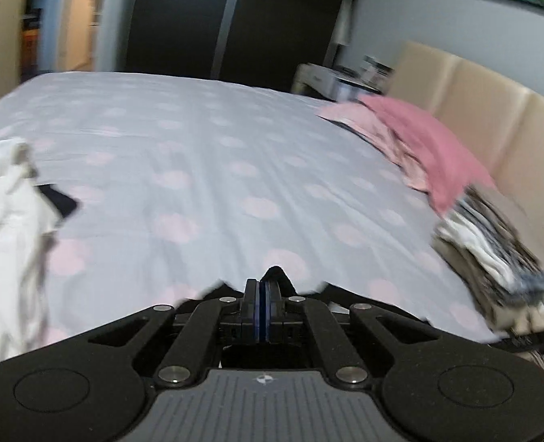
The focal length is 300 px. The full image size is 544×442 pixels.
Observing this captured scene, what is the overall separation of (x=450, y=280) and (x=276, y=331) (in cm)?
57.4

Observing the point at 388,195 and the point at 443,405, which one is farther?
the point at 388,195

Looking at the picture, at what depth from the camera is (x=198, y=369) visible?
6.2cm

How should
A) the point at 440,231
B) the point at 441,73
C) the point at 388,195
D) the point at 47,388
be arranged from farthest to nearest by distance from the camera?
the point at 441,73 → the point at 388,195 → the point at 440,231 → the point at 47,388

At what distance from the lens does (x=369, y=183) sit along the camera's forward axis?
79.9 cm

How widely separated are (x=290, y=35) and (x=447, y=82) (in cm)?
136.5

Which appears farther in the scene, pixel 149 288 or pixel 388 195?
pixel 388 195

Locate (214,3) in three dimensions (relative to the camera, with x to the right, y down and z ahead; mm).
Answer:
(-411, -1595, 1768)

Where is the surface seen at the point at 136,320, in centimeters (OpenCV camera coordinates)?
(-4.2, 3.1, 8.3)

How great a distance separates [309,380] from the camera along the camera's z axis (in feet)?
0.194

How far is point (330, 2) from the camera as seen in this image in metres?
1.949

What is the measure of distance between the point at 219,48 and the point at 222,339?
7.742 ft

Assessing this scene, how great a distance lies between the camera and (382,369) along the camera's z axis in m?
0.070

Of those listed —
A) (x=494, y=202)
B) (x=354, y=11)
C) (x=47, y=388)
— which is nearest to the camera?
(x=47, y=388)

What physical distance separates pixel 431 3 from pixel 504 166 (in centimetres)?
116.3

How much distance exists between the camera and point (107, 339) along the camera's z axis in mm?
73

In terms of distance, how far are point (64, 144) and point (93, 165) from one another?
0.461ft

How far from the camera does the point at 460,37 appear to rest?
1.173 m

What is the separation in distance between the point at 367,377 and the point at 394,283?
476 millimetres

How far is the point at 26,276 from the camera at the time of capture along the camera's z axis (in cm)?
25.0

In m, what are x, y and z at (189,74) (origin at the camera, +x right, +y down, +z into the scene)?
(-0.631, -1.118, 2.056)

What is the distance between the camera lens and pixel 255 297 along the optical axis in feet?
0.392

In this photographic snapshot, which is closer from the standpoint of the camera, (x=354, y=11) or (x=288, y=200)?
(x=288, y=200)
